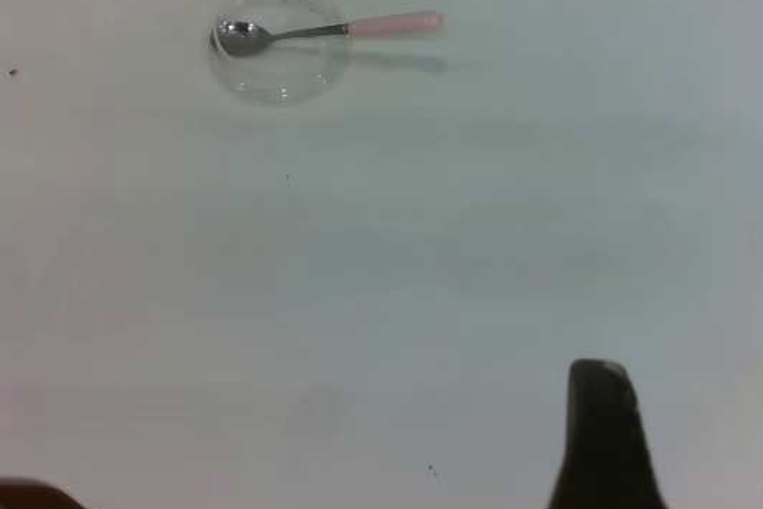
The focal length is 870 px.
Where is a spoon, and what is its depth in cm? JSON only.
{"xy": [240, 37], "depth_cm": 54.6}
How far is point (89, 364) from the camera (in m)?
0.45
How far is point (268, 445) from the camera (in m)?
0.44
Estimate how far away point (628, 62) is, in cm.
55.4
